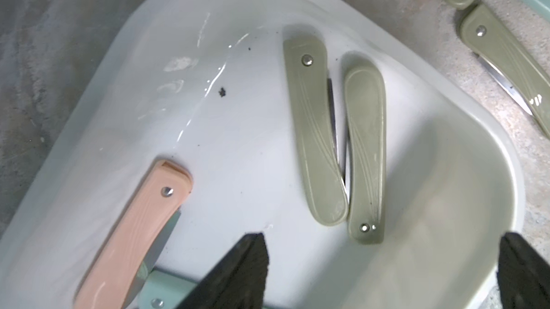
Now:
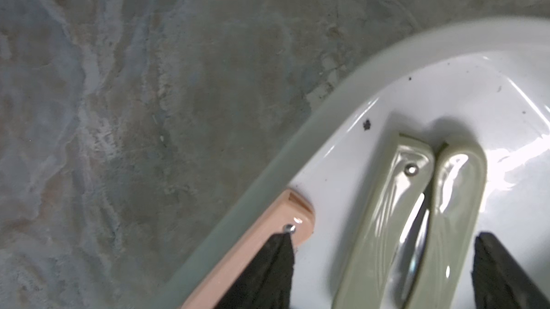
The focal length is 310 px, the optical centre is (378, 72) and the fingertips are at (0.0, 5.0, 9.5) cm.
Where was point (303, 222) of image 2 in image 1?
[179, 184]
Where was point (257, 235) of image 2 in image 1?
[138, 203]
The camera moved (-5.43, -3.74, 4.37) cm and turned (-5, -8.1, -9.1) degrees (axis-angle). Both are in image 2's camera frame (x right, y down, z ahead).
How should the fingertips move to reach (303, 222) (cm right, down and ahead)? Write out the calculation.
Same point in image 1: (179, 184)
Lens distortion: small
Without the rotation = (179, 184) rotated by (5, 8.1, 9.1) degrees = (228, 121)
Shift in y = 121 − 222 = -101 px
Pixels from centre = 121 − 72 = 49 px
Depth = (focal length × move down − pixels from centre × move ahead) ÷ shift = (310 × (-3.74) − 49 × 4.37) ÷ (-101) = (-1159.4 − 214.13) ÷ (-101) = -1373.53 ÷ (-101) = 13.6 cm
Right of the camera ≈ -3.3 cm
Down from the camera ≈ 6.2 cm
From the fingertips = (right, down, depth) − fingertips = (-3.3, 6.2, 13.6) − (0.0, 5.0, 9.5) = (-3.3, 1.2, 4.1) cm
Is that point where the fingertips would close? no
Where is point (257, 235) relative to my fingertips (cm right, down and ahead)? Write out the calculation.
Same point in image 1: (138, 203)
Lens distortion: small
Without the rotation = (138, 203) rotated by (5, 8.1, 9.1) degrees = (193, 131)
Shift in y = 131 − 235 = -104 px
Pixels from centre = 131 − 72 = 59 px
Depth = (focal length × move down − pixels from centre × move ahead) ÷ shift = (310 × (-3.74) − 59 × 4.37) ÷ (-104) = (-1159.4 − 257.83) ÷ (-104) = -1417.23 ÷ (-104) = 13.6 cm
Right of the camera ≈ -5.4 cm
Down from the camera ≈ 6.7 cm
From the fingertips = (right, down, depth) − fingertips = (-5.4, 6.7, 13.6) − (0.0, 5.0, 9.5) = (-5.4, 1.7, 4.1) cm
Is that point where the fingertips would close? no
